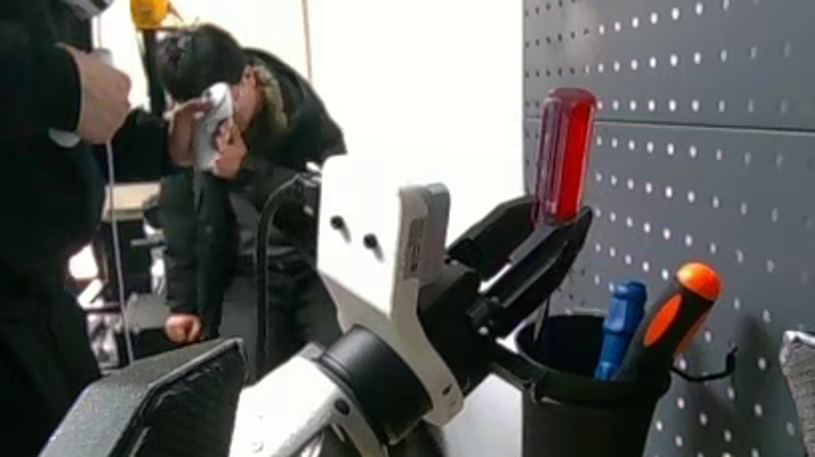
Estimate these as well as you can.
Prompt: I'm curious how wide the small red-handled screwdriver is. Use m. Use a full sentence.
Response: In reality, the small red-handled screwdriver is 0.024 meters wide.

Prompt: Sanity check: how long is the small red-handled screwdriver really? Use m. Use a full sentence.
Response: The estimated length of the small red-handled screwdriver is 0.066 meters.

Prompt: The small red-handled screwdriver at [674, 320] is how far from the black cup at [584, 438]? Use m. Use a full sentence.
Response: The black cup at [584, 438] and the small red-handled screwdriver at [674, 320] sit about 0.074 meters from each other.

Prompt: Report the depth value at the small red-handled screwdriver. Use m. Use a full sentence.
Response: The photo places the small red-handled screwdriver at a depth of 0.382 meters.

